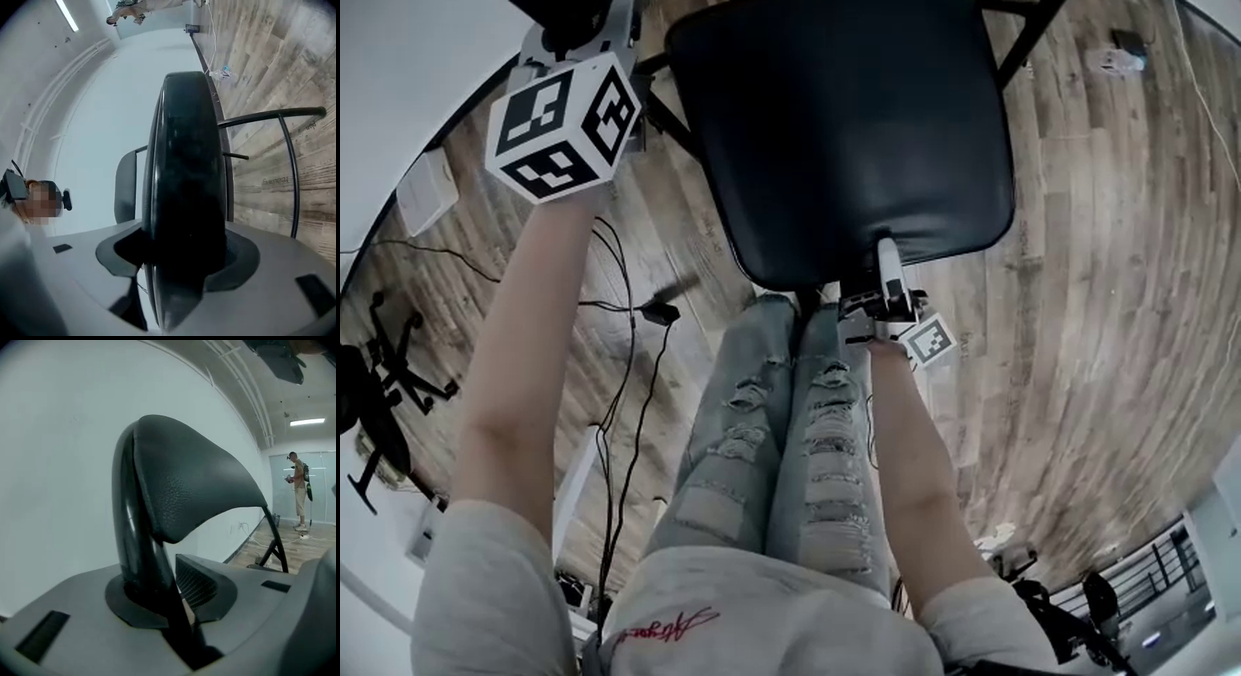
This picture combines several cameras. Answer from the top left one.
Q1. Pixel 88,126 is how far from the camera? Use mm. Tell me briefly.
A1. Maybe 1010 millimeters.

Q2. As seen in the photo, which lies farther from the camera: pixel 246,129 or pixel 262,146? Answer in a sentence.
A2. My answer is pixel 246,129.

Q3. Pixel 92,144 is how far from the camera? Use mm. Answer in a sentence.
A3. The depth is 927 millimeters.

